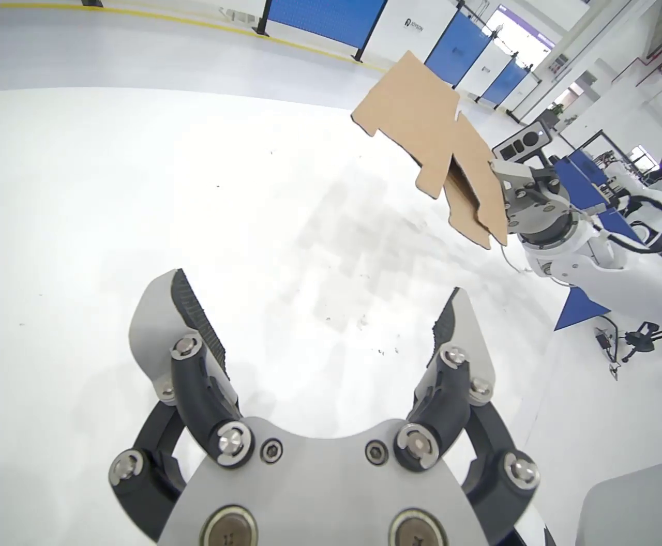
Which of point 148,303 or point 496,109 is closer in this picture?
point 148,303

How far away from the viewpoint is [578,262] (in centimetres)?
31.5

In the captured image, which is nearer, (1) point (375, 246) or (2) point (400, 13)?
(1) point (375, 246)

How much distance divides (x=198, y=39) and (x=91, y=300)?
2.588 m

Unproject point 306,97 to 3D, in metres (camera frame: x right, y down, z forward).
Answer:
(-0.135, -1.534, 2.025)

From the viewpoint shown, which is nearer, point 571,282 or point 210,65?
point 571,282

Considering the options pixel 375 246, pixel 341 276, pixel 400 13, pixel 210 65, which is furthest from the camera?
pixel 400 13

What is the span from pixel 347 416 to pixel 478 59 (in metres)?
5.946

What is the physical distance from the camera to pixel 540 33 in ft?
13.966

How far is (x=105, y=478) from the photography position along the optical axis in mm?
129

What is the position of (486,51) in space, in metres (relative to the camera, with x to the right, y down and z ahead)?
(2.740, -3.826, 3.788)

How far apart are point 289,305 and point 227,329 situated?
0.060 m

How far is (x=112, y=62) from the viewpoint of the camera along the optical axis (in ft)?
4.176

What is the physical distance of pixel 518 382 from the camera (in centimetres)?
32.1

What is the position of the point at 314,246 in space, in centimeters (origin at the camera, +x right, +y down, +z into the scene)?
(-0.9, -3.9, 29.1)

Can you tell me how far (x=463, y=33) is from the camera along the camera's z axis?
3.376 metres

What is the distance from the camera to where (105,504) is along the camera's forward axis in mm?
123

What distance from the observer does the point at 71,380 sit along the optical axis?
0.145 meters

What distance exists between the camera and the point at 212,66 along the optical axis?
1.667m

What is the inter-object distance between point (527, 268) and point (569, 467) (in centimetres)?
156.9

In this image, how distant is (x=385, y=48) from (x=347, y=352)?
14.852ft

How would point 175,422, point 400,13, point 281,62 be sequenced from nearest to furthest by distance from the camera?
point 175,422 → point 281,62 → point 400,13

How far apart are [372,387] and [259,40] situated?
317.5 cm
